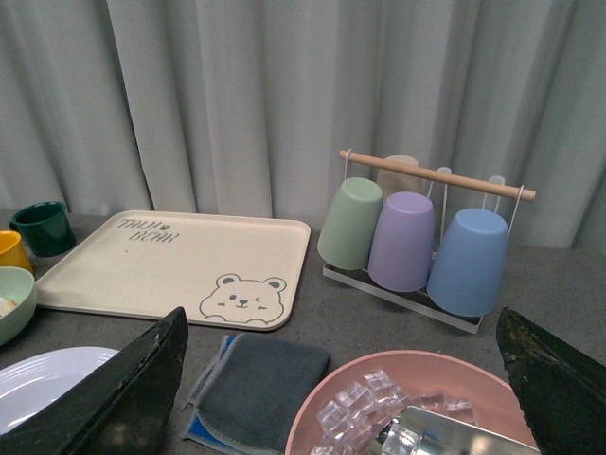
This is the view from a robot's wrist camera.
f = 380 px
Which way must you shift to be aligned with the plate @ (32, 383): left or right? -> Left.
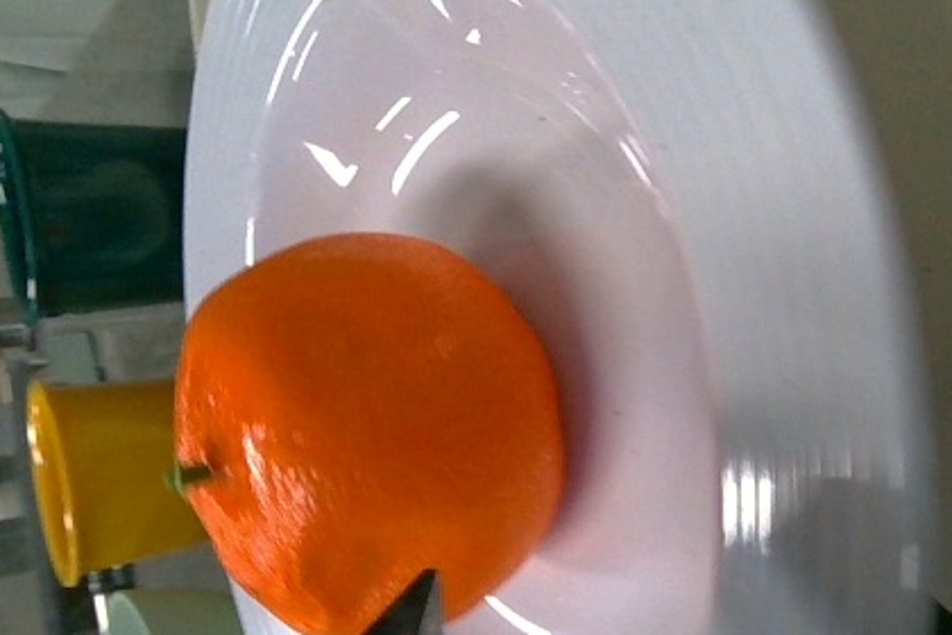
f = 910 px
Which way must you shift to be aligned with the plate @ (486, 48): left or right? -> Left.
